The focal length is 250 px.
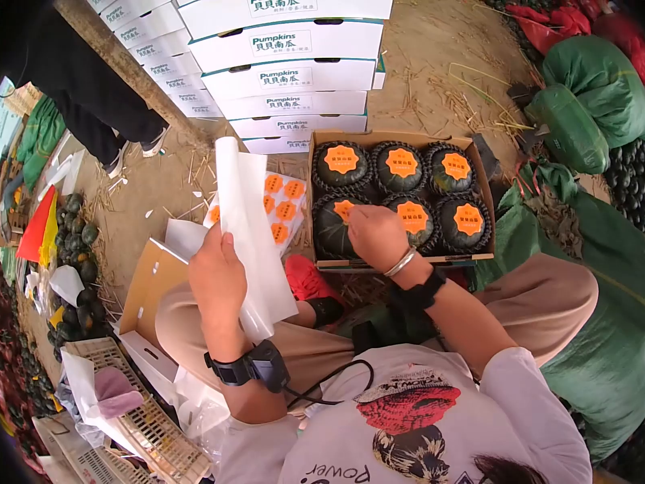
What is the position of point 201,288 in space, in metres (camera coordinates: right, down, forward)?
(-0.131, 0.048, 0.240)

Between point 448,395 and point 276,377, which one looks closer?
point 448,395

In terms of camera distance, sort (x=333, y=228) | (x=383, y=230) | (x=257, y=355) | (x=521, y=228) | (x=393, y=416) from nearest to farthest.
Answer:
(x=393, y=416) < (x=257, y=355) < (x=383, y=230) < (x=333, y=228) < (x=521, y=228)

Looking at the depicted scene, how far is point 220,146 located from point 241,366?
0.269m

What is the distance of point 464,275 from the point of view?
0.558 m

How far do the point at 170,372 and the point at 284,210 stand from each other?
61.4cm

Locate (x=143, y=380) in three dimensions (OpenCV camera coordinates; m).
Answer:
(-0.643, 0.472, 0.593)

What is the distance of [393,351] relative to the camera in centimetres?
34.6

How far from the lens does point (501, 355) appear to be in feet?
0.759

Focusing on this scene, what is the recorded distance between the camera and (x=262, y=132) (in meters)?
0.624

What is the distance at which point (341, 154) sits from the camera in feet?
1.463

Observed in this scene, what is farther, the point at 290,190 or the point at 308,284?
the point at 290,190

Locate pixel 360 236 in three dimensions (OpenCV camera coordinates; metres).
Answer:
(0.050, -0.007, 0.323)

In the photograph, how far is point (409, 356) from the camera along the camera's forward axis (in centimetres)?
31.5

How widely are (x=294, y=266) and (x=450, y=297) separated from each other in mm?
415

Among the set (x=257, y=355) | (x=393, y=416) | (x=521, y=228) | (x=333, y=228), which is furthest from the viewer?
(x=521, y=228)

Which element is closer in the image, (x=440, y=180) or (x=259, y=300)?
(x=259, y=300)

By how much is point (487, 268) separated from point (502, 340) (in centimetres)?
36.2

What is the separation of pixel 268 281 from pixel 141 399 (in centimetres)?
65.8

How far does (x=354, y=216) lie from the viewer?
0.342 meters

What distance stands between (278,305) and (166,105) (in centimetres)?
55.3

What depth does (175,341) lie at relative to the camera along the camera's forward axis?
11.70 inches

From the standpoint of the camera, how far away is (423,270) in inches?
12.29
